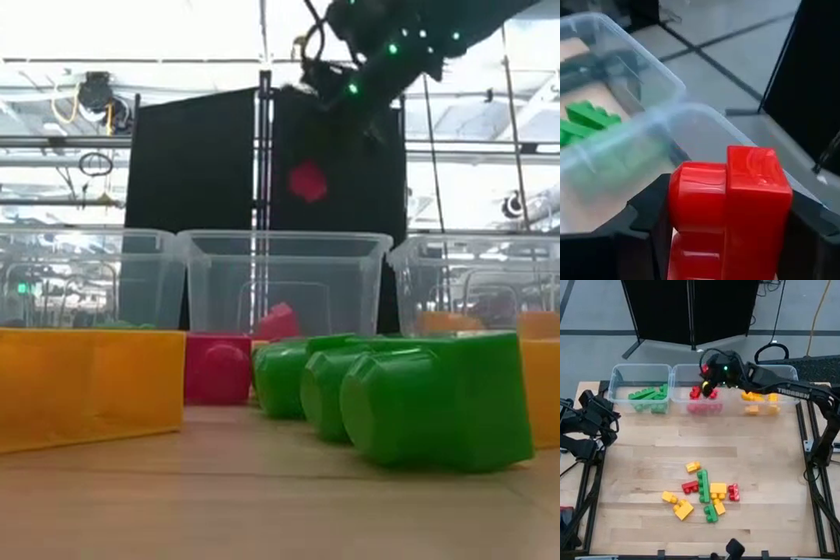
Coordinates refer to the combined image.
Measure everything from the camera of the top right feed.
I want to know how far the surface at x=814, y=236 is from the camera. (in m)
Answer:
Approximately 0.06 meters
the depth at the red block located at x=730, y=206? (in m)
Answer:
Approximately 0.08 meters
Compute the depth difference, the surface at x=805, y=156 minus the surface at x=827, y=22. (in m)
Answer:
Approximately 0.41 meters
Q: distance between the surface at x=743, y=71 and the red block located at x=730, y=206? (in m)
Answer:
Approximately 2.20 meters
Determine whether the surface at x=693, y=59 is located at a distance greater than 4 meters from the camera. Return a boolean.
Answer:
False
Going by depth from the camera, is the surface at x=776, y=184 the nearer one relative to the surface at x=743, y=52? Return a boolean.
Answer:
True
